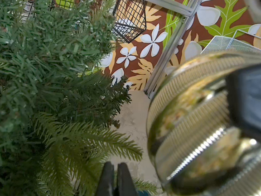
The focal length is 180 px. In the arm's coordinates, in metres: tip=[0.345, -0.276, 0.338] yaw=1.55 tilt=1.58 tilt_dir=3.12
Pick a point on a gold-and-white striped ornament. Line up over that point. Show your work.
Gold-and-white striped ornament: at (205, 136)
Going straight down, the gripper lands at: (115, 173)
Offset right in the picture ≈ 0.011 m
Offset up in the picture ≈ -0.019 m (measured parallel to the ground, though from here the point appears above the landing spot)
Picture right, in the arm's axes = (cos(yaw), sin(yaw)) = (cos(1.55), sin(1.55)) = (0.021, 1.000)
Picture up, in the arm's axes = (-sin(yaw), cos(yaw)) = (-1.000, 0.021)
Move = offset right × picture right + offset up × picture up = 0.011 × (0.021, 1.000) + (-0.019) × (-1.000, 0.021) = (0.019, 0.011) m
Goal = tip + move = (0.345, -0.276) + (0.019, 0.011) = (0.364, -0.265) m
Distance to move = √(0.019² + 0.011²) = 0.022 m
Lined up before moving (within 0.02 m)? 0.022 ≥ 0.02, so no
